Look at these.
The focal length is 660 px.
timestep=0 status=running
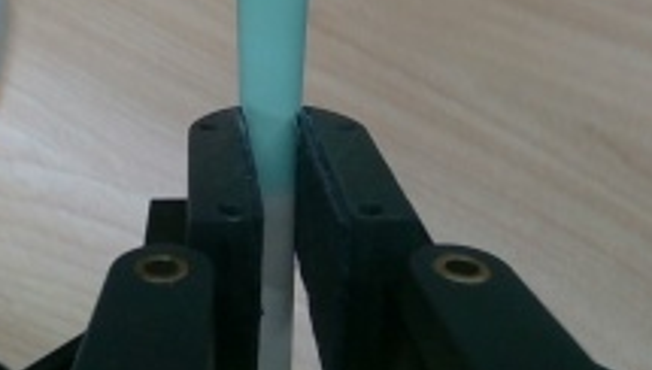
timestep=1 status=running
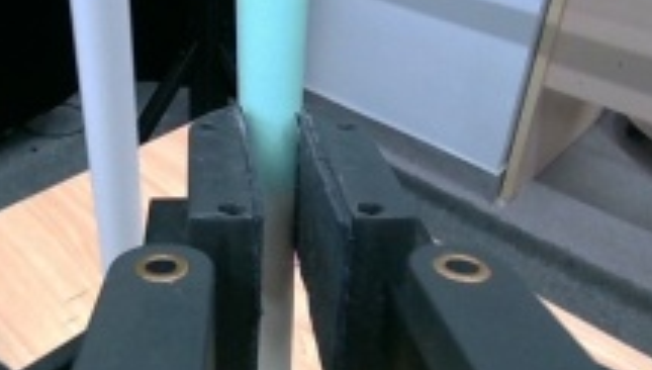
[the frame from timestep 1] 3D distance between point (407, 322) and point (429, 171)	67.9 inches
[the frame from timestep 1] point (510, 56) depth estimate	59.9 inches
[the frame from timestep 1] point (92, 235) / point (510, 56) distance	45.8 inches
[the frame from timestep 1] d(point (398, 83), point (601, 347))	48.6 inches
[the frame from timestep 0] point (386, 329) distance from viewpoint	3.3 inches
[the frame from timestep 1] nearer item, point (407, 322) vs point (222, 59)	Point (407, 322)
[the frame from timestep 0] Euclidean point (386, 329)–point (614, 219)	7.0 inches
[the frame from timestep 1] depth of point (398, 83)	68.1 inches
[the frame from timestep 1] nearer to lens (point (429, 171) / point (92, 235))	Point (92, 235)
